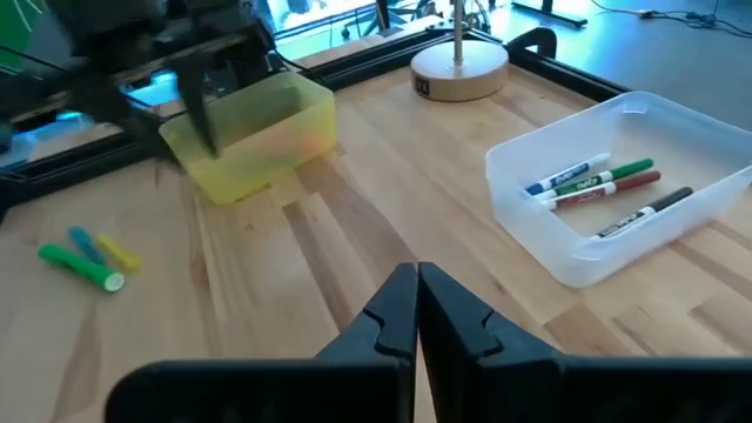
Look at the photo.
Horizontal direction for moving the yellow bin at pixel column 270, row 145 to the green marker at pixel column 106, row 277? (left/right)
Left.
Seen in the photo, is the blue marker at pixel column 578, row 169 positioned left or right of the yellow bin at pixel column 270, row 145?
Right.
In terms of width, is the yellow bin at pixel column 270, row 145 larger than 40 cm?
No.
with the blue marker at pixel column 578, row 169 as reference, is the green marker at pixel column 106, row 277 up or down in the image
Down.
